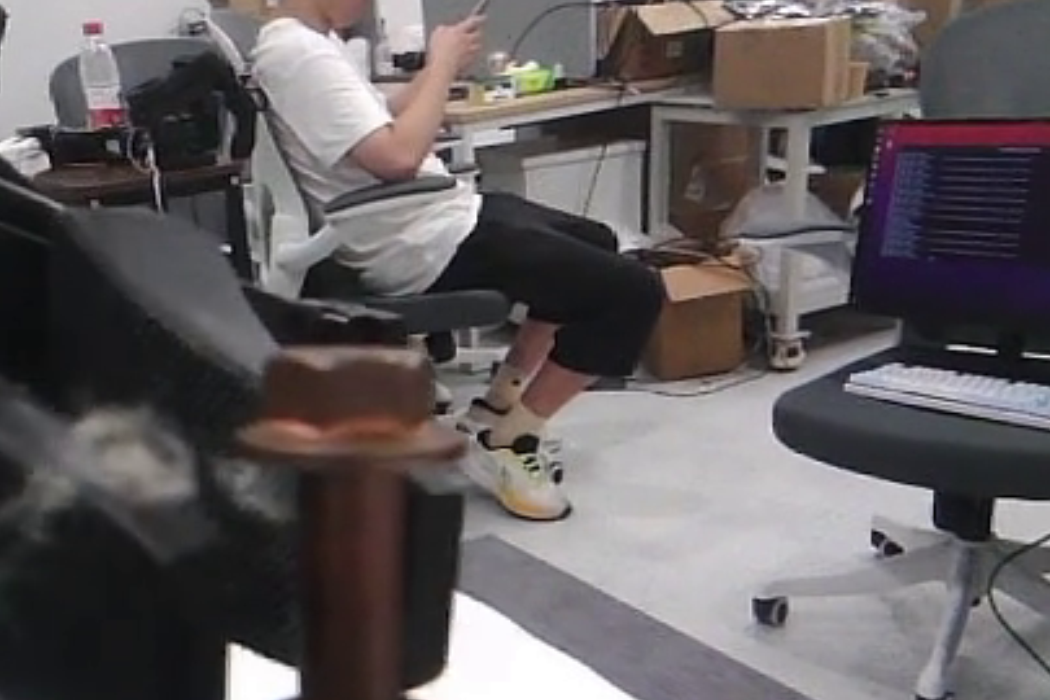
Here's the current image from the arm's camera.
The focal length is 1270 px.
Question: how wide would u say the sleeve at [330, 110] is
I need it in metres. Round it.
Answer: 0.16 m

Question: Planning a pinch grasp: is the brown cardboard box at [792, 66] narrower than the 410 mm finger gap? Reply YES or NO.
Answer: YES

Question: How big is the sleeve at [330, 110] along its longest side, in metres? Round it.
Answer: 0.24 m

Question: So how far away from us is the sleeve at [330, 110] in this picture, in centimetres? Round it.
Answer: 236 cm

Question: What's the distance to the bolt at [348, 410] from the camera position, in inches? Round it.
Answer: 4 in

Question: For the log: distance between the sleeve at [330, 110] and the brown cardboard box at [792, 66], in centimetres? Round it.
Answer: 136 cm

